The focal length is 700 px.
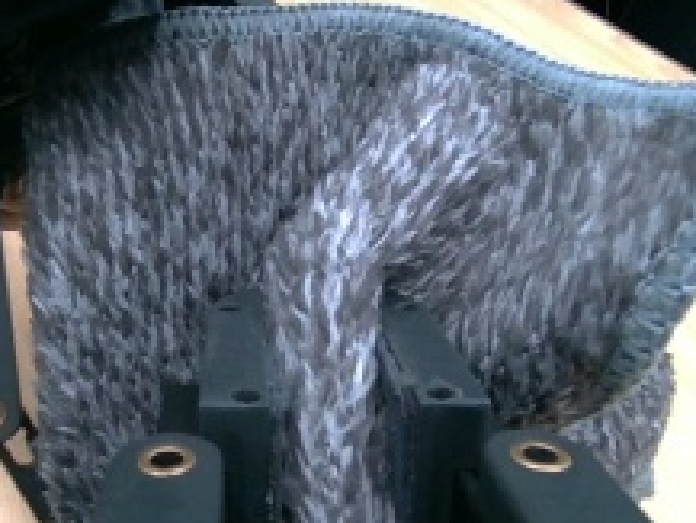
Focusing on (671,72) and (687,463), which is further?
(671,72)

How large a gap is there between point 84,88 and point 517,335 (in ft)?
0.251

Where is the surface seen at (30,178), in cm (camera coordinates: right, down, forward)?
(-5.5, -1.4, 11.4)

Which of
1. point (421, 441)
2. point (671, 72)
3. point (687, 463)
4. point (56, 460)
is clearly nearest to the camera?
point (421, 441)

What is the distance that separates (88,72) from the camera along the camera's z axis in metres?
0.109

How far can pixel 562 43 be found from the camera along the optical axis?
0.550 meters

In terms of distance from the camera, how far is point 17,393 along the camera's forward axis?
109mm

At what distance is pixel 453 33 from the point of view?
0.338 feet

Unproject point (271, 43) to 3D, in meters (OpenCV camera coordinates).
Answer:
(-0.012, -0.033, 0.106)

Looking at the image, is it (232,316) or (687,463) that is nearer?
(232,316)

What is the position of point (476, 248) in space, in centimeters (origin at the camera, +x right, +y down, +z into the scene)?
(1.8, -0.2, 10.2)

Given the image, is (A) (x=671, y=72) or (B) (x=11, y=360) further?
(A) (x=671, y=72)

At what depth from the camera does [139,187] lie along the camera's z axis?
0.334ft

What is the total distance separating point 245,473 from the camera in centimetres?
7.2

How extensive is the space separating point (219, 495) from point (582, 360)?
0.194 ft

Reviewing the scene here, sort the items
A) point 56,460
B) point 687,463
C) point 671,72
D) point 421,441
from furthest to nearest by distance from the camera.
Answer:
point 671,72 → point 687,463 → point 56,460 → point 421,441

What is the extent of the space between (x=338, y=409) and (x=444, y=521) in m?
0.017

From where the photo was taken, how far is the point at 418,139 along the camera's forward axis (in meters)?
0.101

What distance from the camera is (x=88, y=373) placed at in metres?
0.099

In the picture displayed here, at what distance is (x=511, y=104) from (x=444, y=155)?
12 millimetres

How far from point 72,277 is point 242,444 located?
45 millimetres

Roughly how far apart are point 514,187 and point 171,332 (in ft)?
0.177

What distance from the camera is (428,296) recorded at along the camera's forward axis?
10.1 cm
